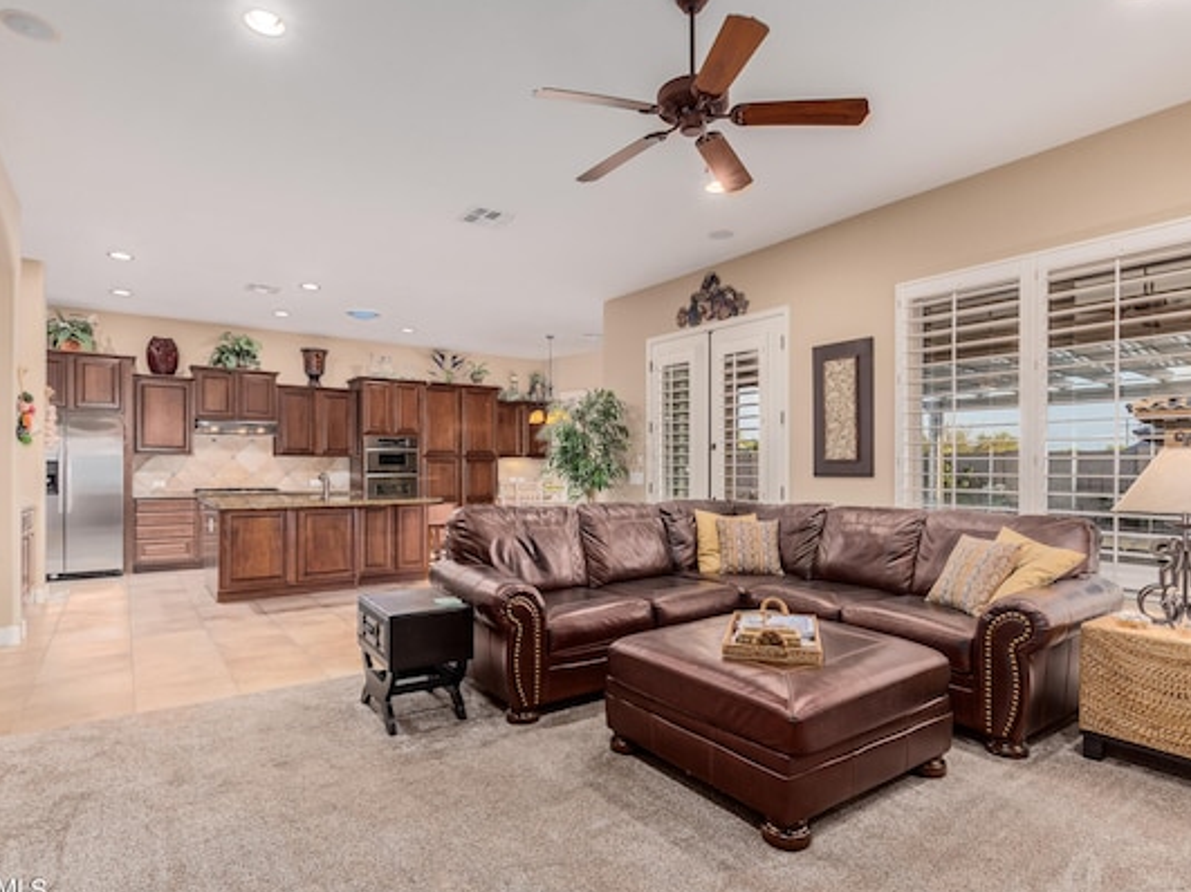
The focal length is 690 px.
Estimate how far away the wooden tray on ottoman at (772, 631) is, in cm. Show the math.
Opposite edges: (722, 644), (822, 644)
Actual size ≈ 38.2 cm
Size in the image = 822 − 722 = 100 px
Distance from the camera = focal length × actual size / size in the image = 690 × 38.2 / 100 = 263.6 cm
